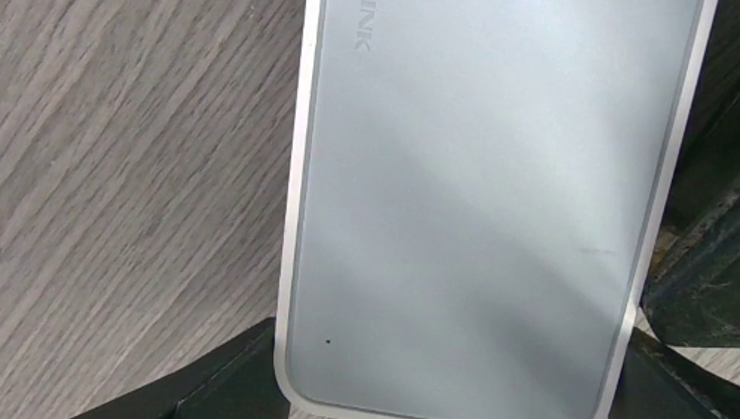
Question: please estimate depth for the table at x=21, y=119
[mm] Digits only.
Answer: 154

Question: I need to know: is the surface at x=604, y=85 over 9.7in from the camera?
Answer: no

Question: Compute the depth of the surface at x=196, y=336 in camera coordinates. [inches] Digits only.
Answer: 7

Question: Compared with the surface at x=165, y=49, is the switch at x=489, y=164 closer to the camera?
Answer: yes

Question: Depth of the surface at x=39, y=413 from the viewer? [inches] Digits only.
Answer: 7

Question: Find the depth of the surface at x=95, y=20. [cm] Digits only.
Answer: 14

